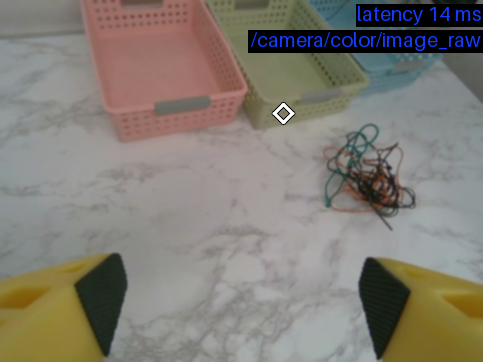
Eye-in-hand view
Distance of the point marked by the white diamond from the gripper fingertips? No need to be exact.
17 inches
